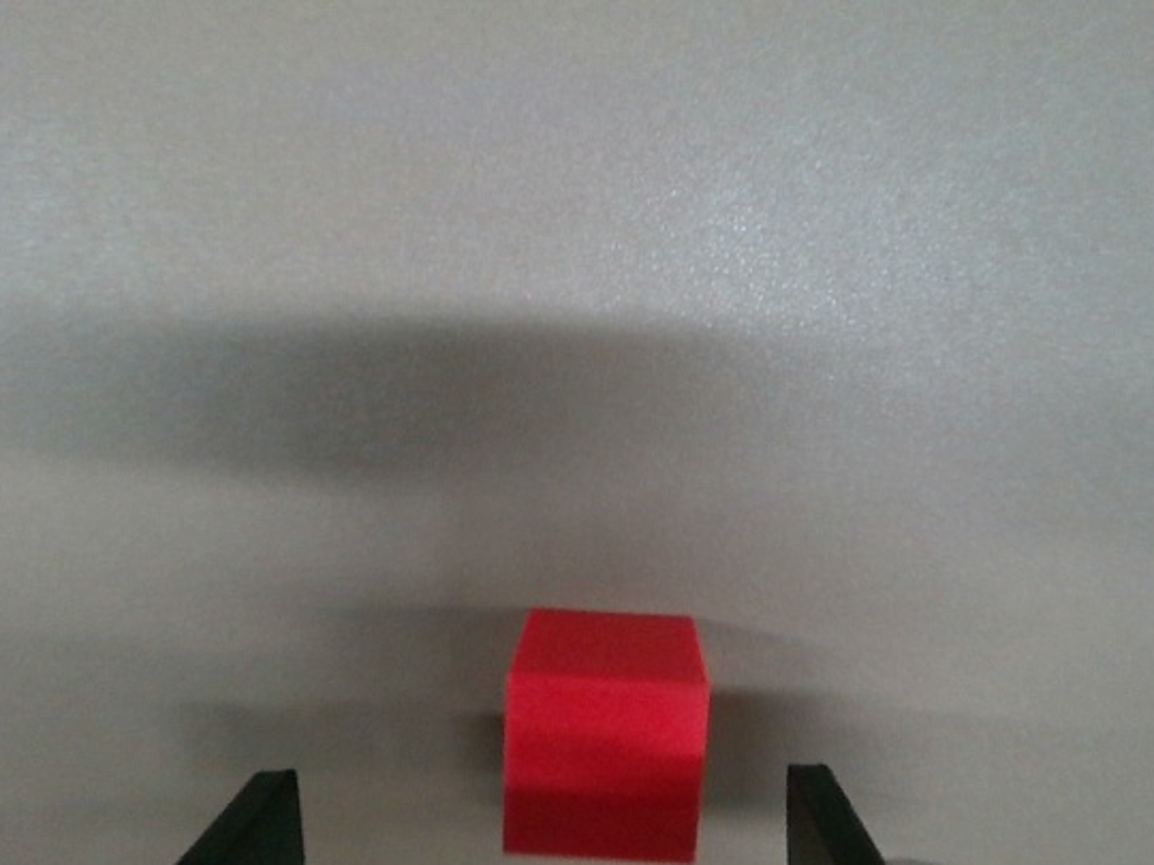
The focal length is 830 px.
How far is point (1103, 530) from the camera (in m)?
0.165
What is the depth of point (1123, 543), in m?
0.166
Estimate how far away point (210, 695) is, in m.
0.178
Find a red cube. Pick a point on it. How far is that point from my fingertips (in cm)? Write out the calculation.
Where the fingertips would meet: at (544, 782), depth ≈ 16.4 cm
Red cube: at (605, 722), depth ≈ 14.0 cm
Ahead = object depth - fingertip depth = 14.0 - 16.4 = -2.4 cm
Right of the fingertips ≈ 1.2 cm
Down from the fingertips ≈ -1.9 cm
Total distance = sqrt(ahead^2 + right^2 + down^2) = sqrt((-2.4)^2 + 1.2^2 + (-1.9)^2) = 3.3 cm
